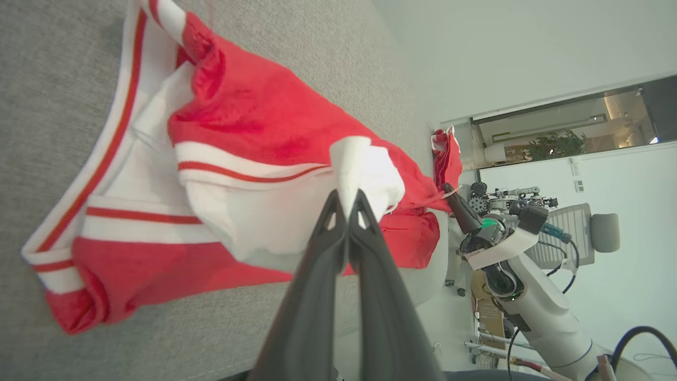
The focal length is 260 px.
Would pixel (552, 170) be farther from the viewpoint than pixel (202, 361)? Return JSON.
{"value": true}

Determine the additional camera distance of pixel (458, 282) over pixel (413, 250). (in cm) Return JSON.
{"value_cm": 155}

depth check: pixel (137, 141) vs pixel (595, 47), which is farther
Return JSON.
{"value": "pixel (595, 47)"}

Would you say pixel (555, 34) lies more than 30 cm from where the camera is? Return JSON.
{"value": true}

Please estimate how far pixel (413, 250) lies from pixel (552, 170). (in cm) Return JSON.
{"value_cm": 366}

